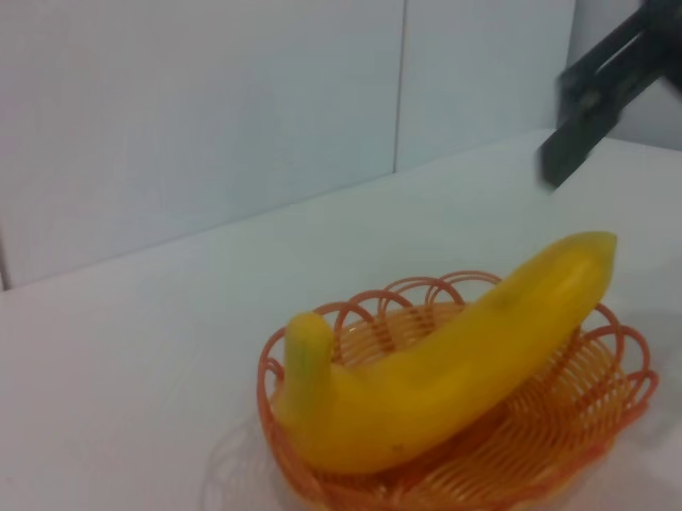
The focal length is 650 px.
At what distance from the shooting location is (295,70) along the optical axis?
522mm

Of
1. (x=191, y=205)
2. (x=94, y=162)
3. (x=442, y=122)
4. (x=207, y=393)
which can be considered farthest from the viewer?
(x=442, y=122)

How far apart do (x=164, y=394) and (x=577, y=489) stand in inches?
7.40

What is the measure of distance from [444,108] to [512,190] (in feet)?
0.434

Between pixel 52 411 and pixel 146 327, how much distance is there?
0.265ft

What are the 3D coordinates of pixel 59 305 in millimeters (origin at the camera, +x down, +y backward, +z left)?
(28, -396, 166)

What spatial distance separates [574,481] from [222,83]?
0.351 m

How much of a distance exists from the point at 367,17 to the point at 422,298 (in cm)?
28.3

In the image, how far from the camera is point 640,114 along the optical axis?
2.707 ft

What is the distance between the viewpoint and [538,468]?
0.867 ft

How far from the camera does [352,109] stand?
0.586 meters

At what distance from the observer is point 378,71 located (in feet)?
1.958

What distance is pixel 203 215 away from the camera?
50.1 cm

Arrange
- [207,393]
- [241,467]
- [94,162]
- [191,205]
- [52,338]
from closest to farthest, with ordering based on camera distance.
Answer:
1. [241,467]
2. [207,393]
3. [52,338]
4. [94,162]
5. [191,205]

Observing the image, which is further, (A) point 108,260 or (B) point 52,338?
(A) point 108,260

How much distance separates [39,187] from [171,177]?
0.304 feet

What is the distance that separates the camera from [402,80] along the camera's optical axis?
2.054ft

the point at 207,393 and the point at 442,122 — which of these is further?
the point at 442,122

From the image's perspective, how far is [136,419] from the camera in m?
0.297

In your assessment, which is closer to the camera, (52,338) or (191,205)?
(52,338)

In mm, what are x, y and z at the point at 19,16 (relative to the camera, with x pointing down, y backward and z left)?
(-134, -362, 174)

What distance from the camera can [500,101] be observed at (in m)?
0.773

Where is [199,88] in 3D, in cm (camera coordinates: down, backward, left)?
(-12.1, -46.2, 9.5)
